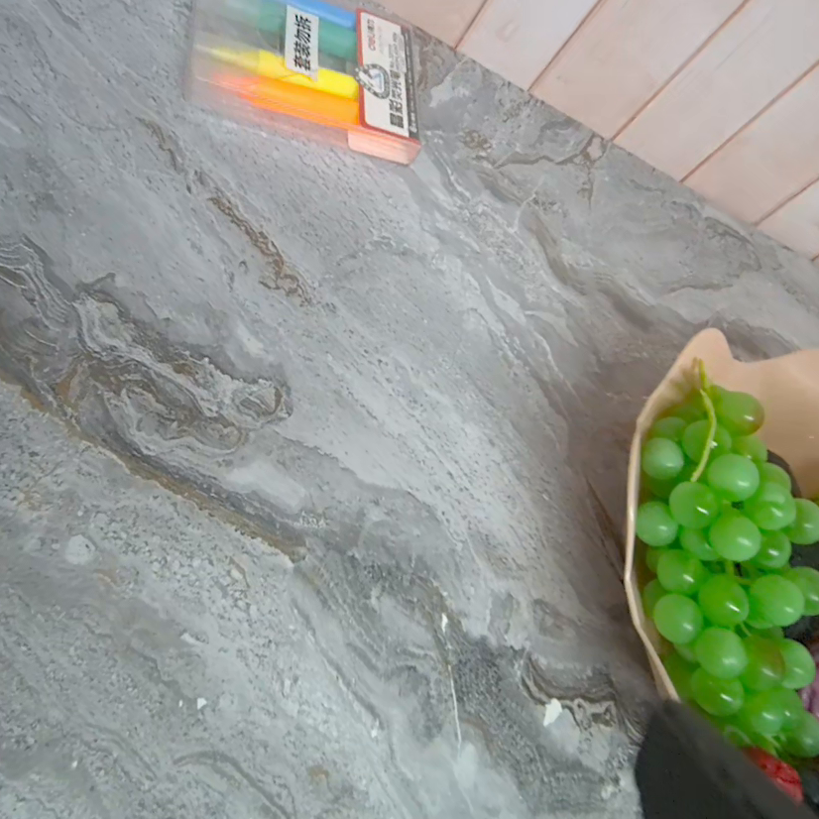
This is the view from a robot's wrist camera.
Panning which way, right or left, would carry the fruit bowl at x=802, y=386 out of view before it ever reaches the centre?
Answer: left
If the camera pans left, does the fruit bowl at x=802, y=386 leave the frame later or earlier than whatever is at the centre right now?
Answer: earlier
